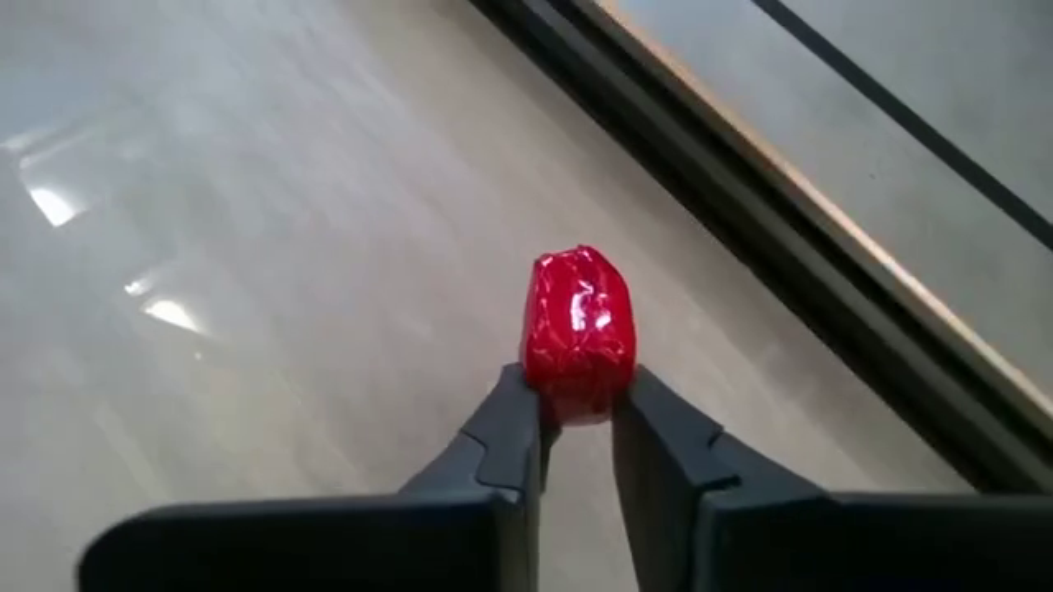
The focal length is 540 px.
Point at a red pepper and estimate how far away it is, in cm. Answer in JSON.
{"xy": [579, 331], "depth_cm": 9.7}
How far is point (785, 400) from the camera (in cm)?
15.0
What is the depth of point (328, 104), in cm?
16.3
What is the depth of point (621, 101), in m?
0.16
